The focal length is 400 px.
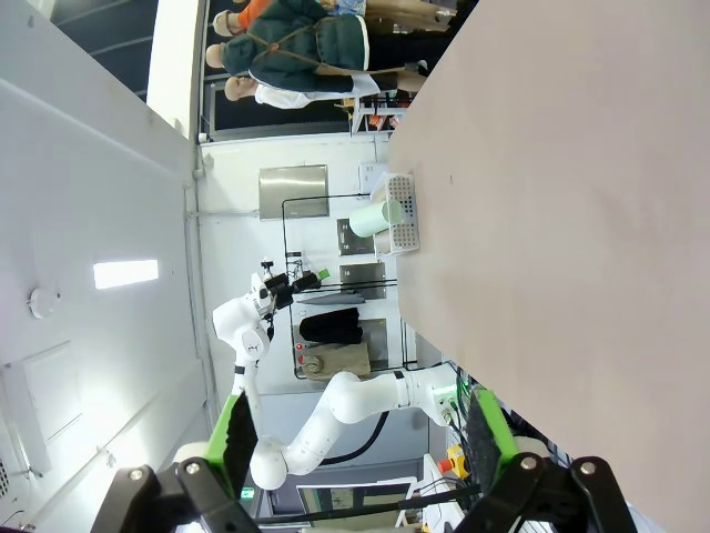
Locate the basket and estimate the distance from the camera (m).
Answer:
(409, 212), 1.006 m

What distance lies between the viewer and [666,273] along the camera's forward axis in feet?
0.80

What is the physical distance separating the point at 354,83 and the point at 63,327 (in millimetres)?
2201

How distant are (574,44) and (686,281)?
9.68 inches

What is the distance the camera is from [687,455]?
0.688 feet

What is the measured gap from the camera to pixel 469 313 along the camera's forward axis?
2.242 feet

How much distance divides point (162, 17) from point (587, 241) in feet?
15.17

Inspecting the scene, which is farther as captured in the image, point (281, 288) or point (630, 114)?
point (281, 288)

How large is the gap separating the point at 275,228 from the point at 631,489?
4198mm

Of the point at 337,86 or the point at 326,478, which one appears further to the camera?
the point at 326,478

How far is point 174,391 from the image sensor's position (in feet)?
10.66

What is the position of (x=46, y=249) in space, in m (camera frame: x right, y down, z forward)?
(-1.640, -0.179, 1.674)

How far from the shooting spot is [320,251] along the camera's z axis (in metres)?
4.32

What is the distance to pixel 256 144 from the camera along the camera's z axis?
4.13 m

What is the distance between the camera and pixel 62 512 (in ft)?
4.70

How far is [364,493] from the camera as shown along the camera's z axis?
3.710 ft

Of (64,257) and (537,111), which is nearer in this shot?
(537,111)

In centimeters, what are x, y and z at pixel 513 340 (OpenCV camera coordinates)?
(21.5, 7.9, 52.6)
